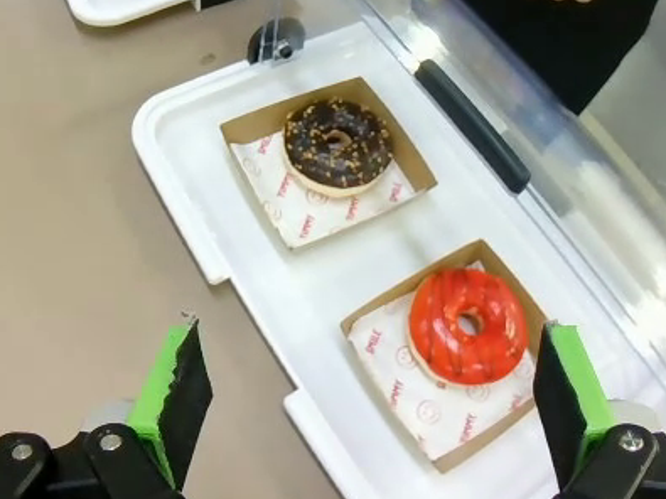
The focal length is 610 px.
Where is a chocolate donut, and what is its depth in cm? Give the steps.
Pixel: (336, 144)
Opposite edges: (291, 169), (383, 123)
Apparent size = sqrt((383 - 291)^2 + (169 - 123)^2) = 103 px
Physical size ≈ 9.0 cm
Distance from the camera = focal length * physical size / apparent size = 610 * 9.0 / 103 = 53.3 cm
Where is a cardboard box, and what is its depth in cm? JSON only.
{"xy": [476, 253], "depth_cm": 48.2}
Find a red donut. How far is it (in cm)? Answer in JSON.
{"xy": [452, 295], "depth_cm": 44.3}
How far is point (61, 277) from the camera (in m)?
0.437
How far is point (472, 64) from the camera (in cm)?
36.5
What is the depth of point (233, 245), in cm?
47.3
